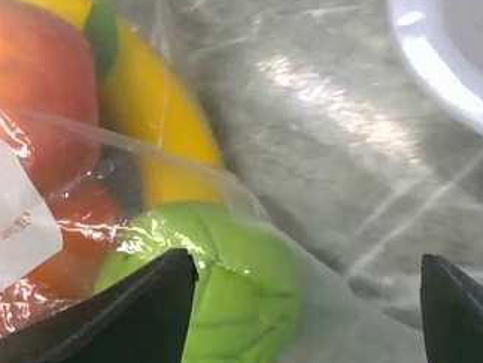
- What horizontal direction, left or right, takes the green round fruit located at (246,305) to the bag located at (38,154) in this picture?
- left
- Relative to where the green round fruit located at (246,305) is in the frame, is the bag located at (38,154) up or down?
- up
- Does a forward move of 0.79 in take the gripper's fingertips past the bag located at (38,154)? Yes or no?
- no
